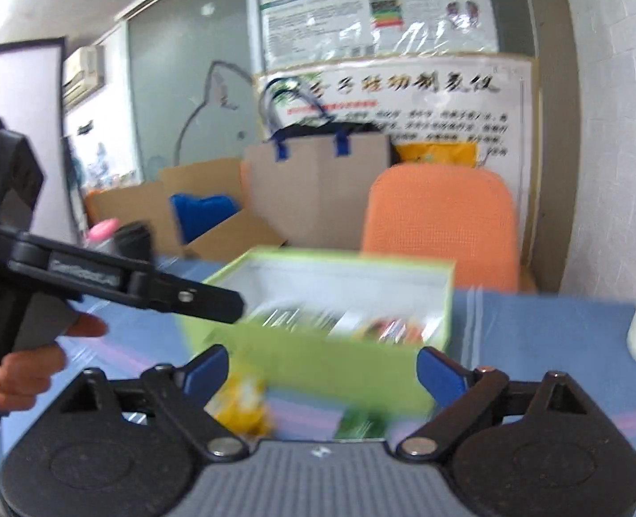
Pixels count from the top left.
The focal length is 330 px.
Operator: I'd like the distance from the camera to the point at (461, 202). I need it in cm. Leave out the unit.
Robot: 68.8
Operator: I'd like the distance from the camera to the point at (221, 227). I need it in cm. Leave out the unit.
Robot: 85.2
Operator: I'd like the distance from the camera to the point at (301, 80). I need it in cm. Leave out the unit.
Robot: 104.8
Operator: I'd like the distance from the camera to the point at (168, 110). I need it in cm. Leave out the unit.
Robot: 136.8
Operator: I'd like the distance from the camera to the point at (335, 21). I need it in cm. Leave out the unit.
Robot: 91.1
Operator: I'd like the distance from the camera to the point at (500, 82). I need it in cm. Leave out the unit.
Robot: 78.7
